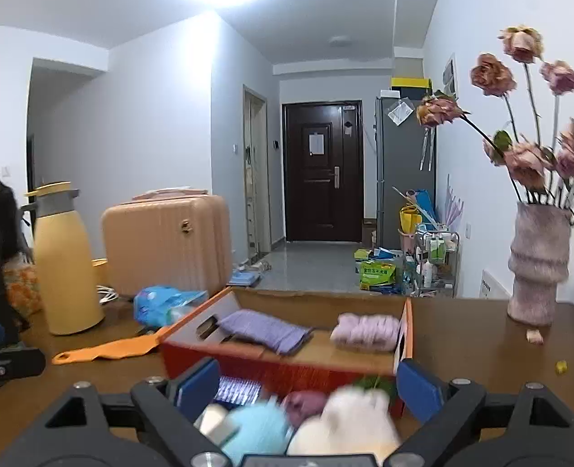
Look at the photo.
The camera is separated from the spot at pixel [444, 306] by 2.1 feet.
The distance between the lens and the spot at pixel [67, 85] is 10.5 feet.
The depth at the spot at pixel [467, 262] is 5.8 feet.
In this photo, of the spot at pixel [233, 2] and the spot at pixel [180, 426], the more distant one is the spot at pixel [233, 2].
In camera coordinates, the spot at pixel [557, 185] has a depth of 1.6 feet.
